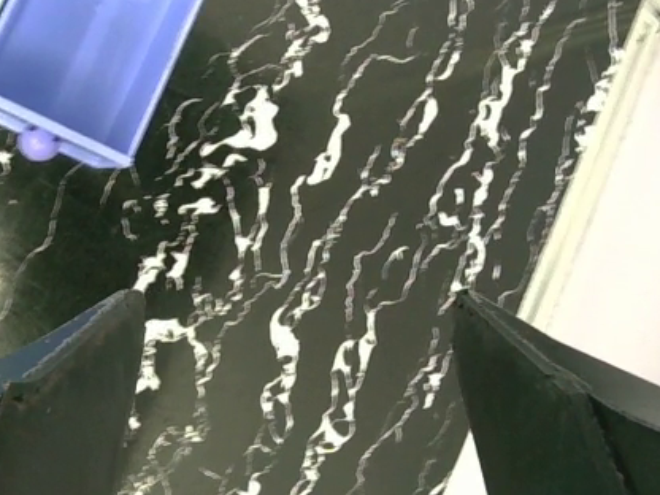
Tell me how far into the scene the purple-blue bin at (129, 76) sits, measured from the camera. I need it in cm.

34.5 cm

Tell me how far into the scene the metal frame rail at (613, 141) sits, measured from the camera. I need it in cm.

56.6 cm

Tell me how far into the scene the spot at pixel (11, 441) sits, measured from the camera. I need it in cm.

8.3 cm

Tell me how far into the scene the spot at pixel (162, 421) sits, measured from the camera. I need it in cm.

37.6 cm

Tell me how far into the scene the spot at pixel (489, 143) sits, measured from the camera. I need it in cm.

47.5 cm

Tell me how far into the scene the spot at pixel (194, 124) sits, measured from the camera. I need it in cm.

36.9 cm

